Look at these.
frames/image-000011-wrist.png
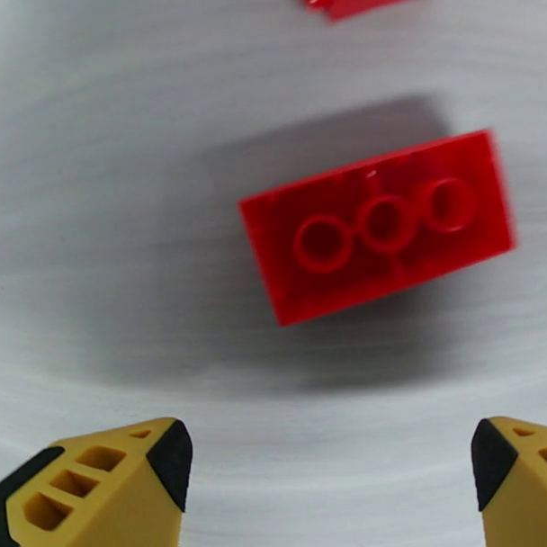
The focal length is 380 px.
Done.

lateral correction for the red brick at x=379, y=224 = right
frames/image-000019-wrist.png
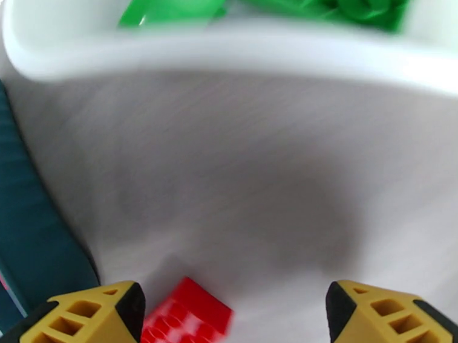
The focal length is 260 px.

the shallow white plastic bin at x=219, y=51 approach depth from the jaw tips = 0.04 metres
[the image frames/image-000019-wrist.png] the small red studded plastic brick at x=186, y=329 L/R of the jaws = left
